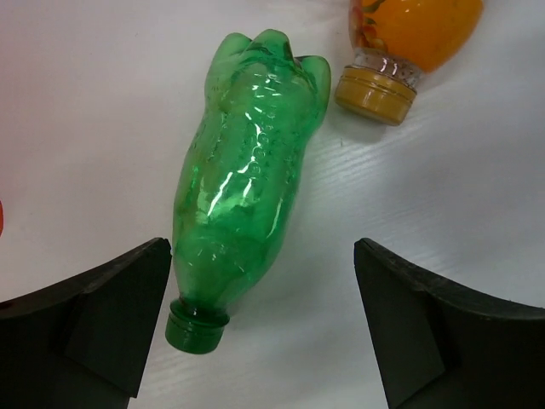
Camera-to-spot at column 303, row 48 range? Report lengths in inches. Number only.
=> 8.1
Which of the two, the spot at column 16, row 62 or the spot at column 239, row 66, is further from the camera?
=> spot at column 16, row 62
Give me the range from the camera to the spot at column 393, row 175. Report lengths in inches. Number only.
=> 7.8
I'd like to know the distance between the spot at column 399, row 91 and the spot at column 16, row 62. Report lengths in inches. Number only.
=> 9.4
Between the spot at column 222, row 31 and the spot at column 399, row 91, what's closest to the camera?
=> spot at column 399, row 91
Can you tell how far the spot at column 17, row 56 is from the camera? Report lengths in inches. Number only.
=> 8.5
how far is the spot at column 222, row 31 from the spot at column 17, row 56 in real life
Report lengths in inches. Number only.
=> 5.4
